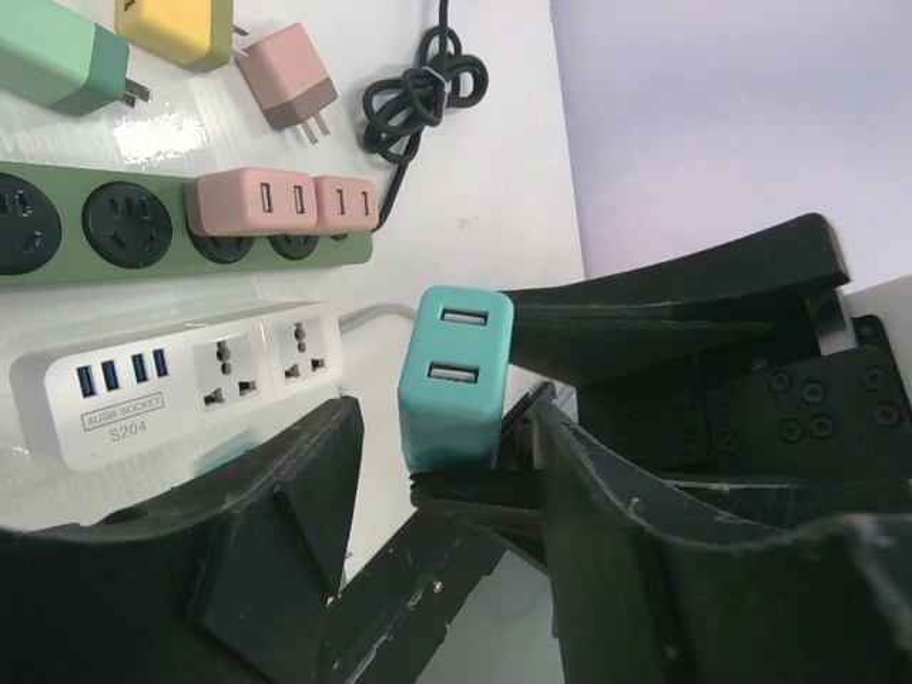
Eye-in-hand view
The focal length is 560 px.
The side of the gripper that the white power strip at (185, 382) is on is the left.
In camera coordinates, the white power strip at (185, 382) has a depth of 25.9 centimetres.
